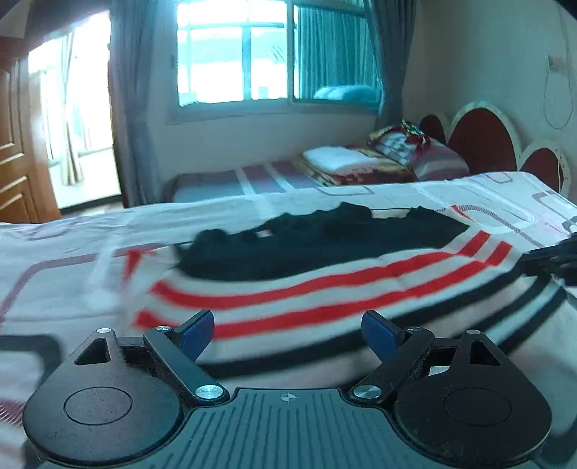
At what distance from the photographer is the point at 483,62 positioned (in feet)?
3.889

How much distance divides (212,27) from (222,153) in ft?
3.204

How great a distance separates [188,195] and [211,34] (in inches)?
47.76

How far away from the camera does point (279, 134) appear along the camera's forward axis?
1.805m

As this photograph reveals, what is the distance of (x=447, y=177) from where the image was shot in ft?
4.596

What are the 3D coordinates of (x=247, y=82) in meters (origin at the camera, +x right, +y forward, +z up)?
(-0.303, 1.666, 1.212)

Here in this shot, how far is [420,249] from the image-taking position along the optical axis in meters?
0.307

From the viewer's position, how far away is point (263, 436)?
5.0cm

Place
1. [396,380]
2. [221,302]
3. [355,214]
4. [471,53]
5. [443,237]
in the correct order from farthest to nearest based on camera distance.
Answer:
[471,53] > [355,214] > [443,237] > [221,302] > [396,380]

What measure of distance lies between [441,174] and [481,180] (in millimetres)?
876

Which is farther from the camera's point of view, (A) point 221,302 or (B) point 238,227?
(B) point 238,227

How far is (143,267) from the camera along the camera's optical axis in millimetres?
261

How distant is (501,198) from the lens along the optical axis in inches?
20.49

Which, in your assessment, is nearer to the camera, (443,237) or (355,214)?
(443,237)

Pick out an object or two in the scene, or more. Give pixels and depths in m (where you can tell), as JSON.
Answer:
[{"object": "window", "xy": [234, 54]}, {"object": "bed", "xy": [90, 231], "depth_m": 0.359}]

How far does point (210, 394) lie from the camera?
61mm

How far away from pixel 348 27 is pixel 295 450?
2523 mm

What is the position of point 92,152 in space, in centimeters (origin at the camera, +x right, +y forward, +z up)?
(-240.0, 246.8, 118.7)
